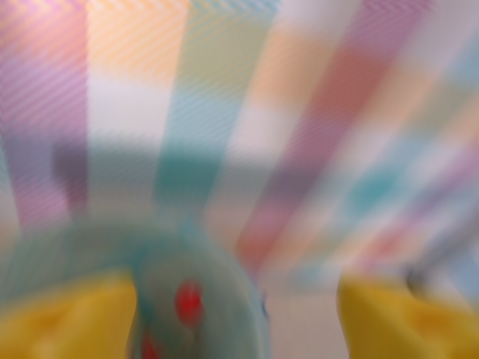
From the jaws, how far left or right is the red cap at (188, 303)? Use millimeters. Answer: Left: 53 millimeters.
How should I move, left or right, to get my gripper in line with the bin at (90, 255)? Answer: Left.
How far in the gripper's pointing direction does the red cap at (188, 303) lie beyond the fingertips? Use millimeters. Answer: 170 millimeters.
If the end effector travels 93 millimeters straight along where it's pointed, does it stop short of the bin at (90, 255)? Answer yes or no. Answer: Yes.
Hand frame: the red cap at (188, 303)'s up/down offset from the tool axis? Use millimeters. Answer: Down: 200 millimeters.
